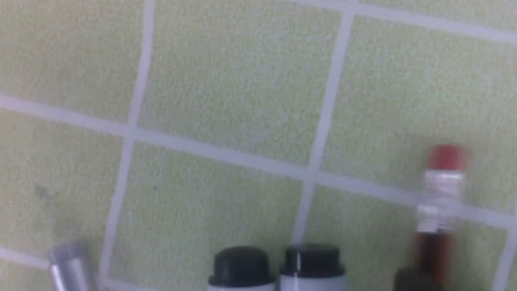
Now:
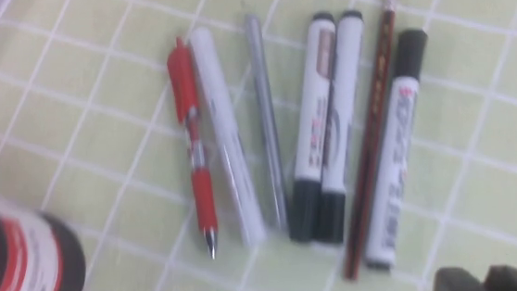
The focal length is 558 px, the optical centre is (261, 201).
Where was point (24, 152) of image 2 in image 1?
out of view
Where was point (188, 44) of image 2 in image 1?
out of view
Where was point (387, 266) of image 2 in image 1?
out of view
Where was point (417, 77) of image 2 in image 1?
out of view
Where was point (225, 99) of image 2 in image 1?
out of view
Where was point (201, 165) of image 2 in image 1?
out of view
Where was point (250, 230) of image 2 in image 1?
out of view
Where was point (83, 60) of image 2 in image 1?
out of view
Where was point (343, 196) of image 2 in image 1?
out of view
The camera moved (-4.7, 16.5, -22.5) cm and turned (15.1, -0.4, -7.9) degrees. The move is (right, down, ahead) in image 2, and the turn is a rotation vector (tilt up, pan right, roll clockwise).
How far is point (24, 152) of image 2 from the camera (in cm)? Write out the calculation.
Same point in image 1: out of view, so can't triangulate
Depth by eye ≈ 38.2 cm
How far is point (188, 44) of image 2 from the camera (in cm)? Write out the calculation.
Same point in image 1: out of view, so can't triangulate
Depth by eye ≈ 37.3 cm
